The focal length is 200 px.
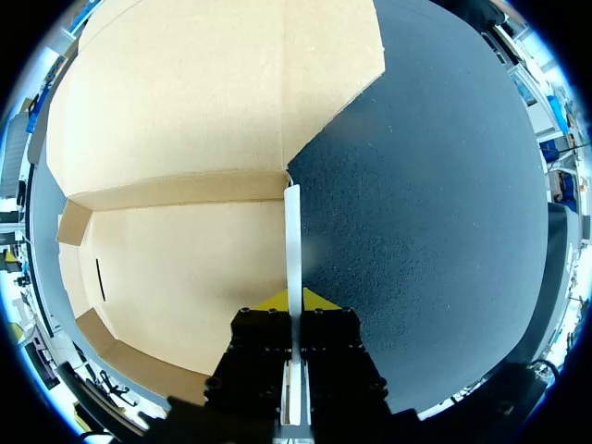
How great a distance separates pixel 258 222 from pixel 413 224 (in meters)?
0.094

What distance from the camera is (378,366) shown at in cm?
10.9

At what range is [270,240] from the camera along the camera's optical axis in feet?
0.338

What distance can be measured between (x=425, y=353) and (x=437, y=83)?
23.6cm

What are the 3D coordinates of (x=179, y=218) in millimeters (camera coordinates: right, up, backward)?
(-71, 2, -103)

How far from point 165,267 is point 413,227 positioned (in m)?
0.162

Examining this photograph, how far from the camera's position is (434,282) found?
0.108 m

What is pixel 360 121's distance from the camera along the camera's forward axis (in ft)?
0.355

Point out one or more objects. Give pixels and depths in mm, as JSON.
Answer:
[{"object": "box", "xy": [186, 251], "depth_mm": 103}]

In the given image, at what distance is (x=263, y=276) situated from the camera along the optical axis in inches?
4.09

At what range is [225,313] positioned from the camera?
0.345 feet

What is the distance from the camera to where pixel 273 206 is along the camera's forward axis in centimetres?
10.3

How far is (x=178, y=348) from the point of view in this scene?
10.5 centimetres

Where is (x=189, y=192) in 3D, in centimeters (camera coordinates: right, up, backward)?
(-6.2, 1.7, -9.9)

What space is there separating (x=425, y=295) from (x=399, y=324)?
27 millimetres
